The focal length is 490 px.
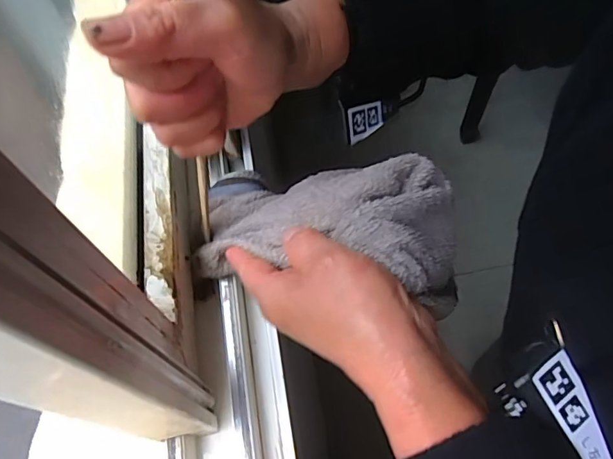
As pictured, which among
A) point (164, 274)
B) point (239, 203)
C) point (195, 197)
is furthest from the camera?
point (195, 197)

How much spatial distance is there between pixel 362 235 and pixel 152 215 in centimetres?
13.8

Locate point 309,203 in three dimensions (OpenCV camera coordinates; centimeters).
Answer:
(0.2, -1.5, 28.9)

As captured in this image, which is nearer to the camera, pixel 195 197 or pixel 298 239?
pixel 298 239

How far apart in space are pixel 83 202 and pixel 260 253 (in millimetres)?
244

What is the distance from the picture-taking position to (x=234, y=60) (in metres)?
0.229

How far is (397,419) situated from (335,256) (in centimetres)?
8.0

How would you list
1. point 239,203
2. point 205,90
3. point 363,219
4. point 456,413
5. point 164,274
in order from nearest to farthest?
point 456,413, point 205,90, point 363,219, point 164,274, point 239,203

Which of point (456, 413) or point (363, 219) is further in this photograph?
point (363, 219)

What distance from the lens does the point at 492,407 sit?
0.793 feet

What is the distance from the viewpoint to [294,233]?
27.9cm

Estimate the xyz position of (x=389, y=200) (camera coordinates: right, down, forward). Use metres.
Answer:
(0.048, -0.017, 0.280)

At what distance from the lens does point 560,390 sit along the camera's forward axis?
0.220m

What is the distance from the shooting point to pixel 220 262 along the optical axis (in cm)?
32.5

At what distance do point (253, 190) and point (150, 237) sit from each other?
0.279 feet

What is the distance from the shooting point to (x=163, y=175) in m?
0.329

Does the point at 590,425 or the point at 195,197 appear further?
the point at 195,197

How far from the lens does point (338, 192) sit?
284 millimetres

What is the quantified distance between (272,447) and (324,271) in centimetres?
14.3

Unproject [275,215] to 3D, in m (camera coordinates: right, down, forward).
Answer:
(-0.019, -0.009, 0.303)

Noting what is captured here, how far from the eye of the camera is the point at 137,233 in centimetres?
29.4

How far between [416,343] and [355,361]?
1.16 inches

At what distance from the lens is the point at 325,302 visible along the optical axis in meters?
0.231
